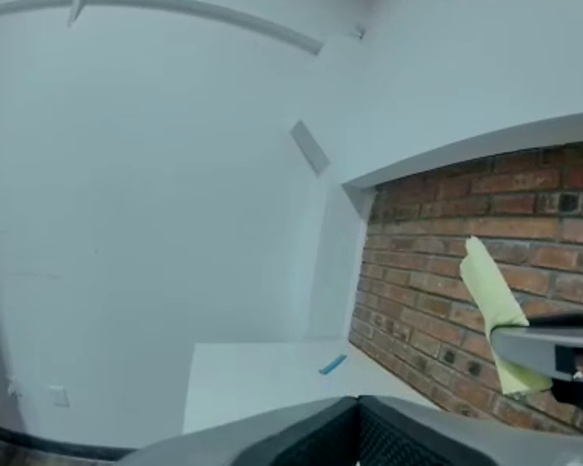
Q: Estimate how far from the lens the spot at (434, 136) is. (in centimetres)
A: 50.5 cm
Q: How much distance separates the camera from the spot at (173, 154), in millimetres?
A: 926 mm
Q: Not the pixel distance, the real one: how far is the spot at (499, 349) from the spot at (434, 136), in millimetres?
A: 549 mm
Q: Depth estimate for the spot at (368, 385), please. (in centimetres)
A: 54.3 cm
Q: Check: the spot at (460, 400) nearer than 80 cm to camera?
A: Yes
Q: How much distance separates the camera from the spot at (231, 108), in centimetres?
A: 99.0 cm
